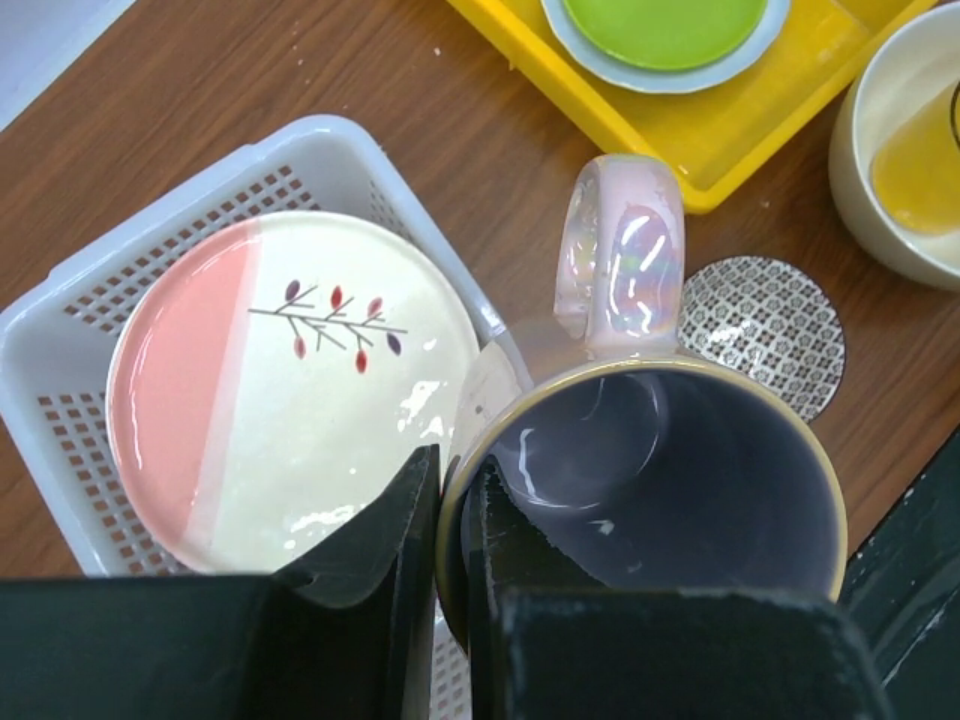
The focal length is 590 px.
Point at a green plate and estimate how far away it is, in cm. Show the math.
Location: (648, 33)
Endpoints: (585, 35), (749, 35)
Apparent size = 749 - 585 = 164 px
True size ≈ 11.4 cm
Distance from the camera = focal length × true size / apparent size = 590 × 11.4 / 164 = 41.0 cm
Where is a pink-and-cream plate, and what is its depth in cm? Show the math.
Location: (302, 351)
Endpoints: (124, 484), (440, 272)
Apparent size = √((440 - 124)² + (484 - 272)²) = 381 px
True size ≈ 20.8 cm
Distance from the camera = focal length × true size / apparent size = 590 × 20.8 / 381 = 32.2 cm
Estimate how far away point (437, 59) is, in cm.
46.1
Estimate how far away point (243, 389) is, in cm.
32.5
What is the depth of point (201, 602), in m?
0.040
